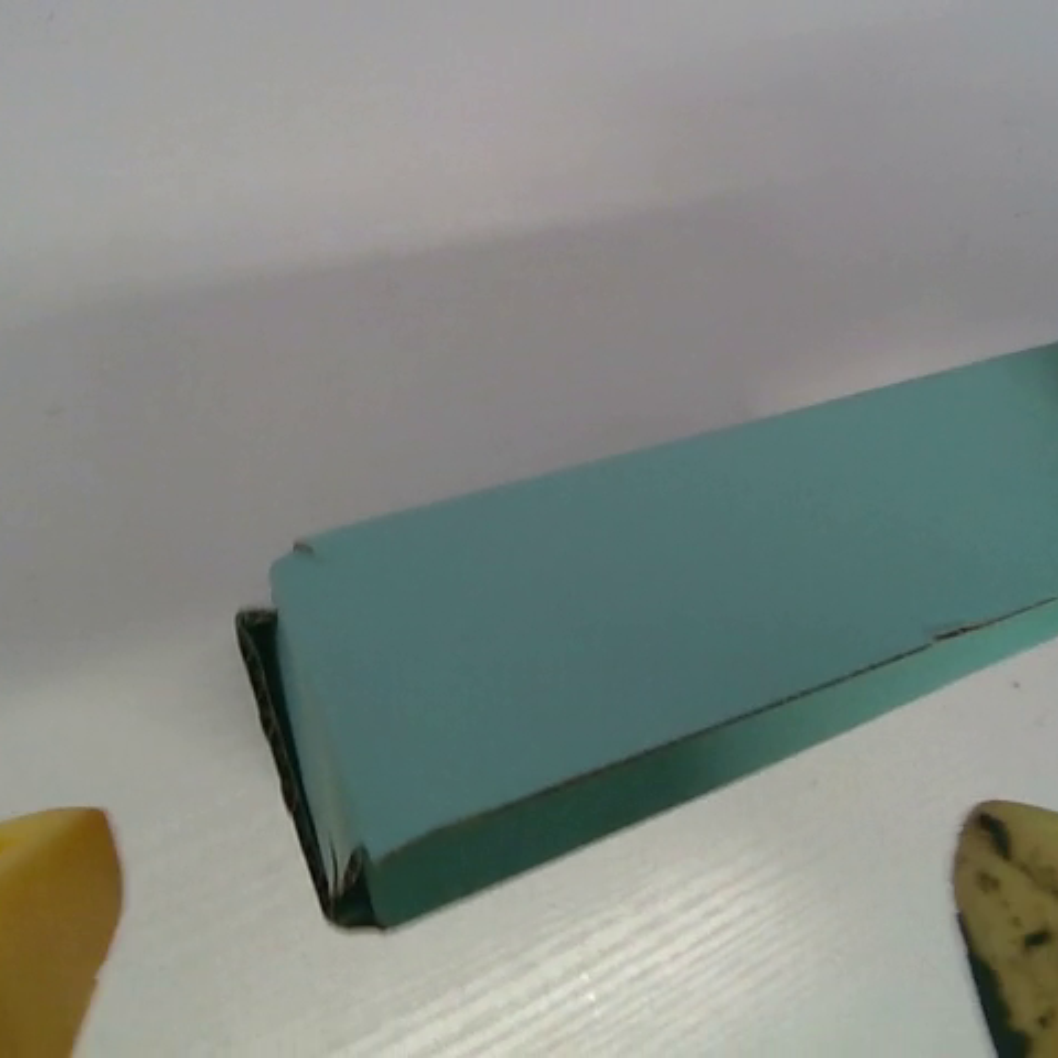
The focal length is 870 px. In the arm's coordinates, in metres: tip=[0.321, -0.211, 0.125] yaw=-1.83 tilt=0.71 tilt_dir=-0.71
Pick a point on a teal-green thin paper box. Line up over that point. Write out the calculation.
Teal-green thin paper box: at (503, 673)
Going straight down, the gripper lands at: (507, 831)
Error right in the image ≈ 0.001 m
Error up in the image ≈ 0.019 m
Image right, in the arm's axes = (cos(yaw), sin(yaw)) = (cos(-1.83), sin(-1.83)) = (-0.256, -0.967)
Image up, in the arm's axes = (-sin(yaw), cos(yaw)) = (0.967, -0.256)
Move = error right × image right + error up × image up = 0.001 × (-0.256, -0.967) + 0.019 × (0.967, -0.256) = (0.018, -0.006) m
Target = tip + move = (0.321, -0.211) + (0.018, -0.006) = (0.339, -0.217) m
Length of the move = √(0.018² + (-0.006)²) = 0.019 m
Already lined up (within 0.02 m)? 0.019 < 0.02, so yes
